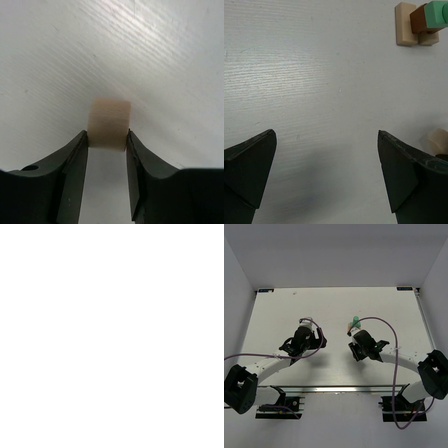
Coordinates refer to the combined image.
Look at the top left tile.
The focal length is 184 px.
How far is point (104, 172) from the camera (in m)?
0.19
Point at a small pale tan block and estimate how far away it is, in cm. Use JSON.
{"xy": [108, 123], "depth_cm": 13.3}
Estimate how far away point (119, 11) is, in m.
0.15
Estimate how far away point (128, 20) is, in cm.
14.8
